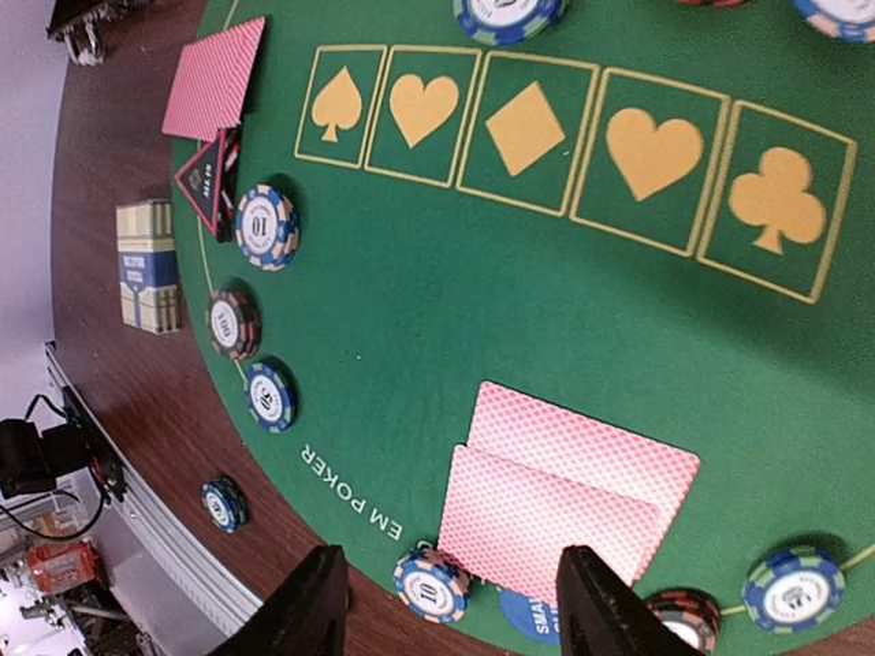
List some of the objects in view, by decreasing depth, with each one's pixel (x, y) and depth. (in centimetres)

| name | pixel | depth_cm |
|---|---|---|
| blue poker chip | [222, 498] | 28.3 |
| blue and beige box | [148, 268] | 26.7 |
| blue poker chip | [270, 397] | 23.6 |
| red patterned playing card | [211, 84] | 22.4 |
| blue poker chip | [267, 224] | 20.9 |
| blue poker chip | [435, 589] | 19.5 |
| red patterned playing card | [509, 525] | 18.2 |
| blue poker chip | [537, 621] | 18.2 |
| red patterned playing card | [522, 429] | 17.4 |
| green poker mat | [652, 219] | 13.8 |
| blue poker chip | [795, 589] | 11.9 |

